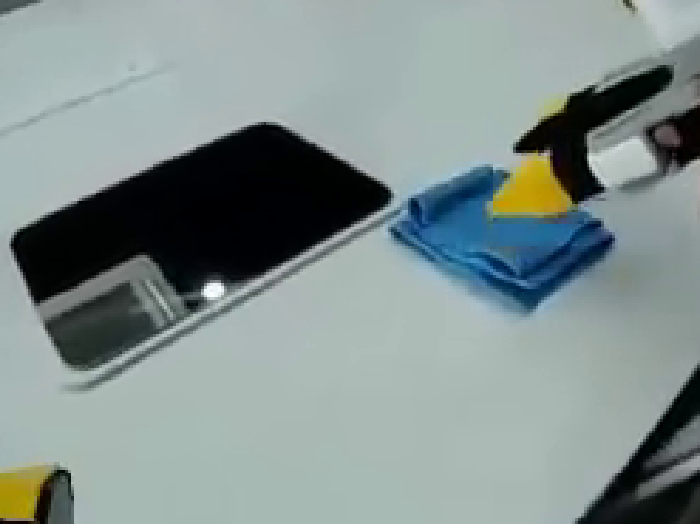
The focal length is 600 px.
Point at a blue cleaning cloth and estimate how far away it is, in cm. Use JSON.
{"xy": [517, 259], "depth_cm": 33.2}
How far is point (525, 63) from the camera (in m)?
0.60
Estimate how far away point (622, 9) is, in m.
0.78
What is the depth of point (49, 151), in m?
0.47
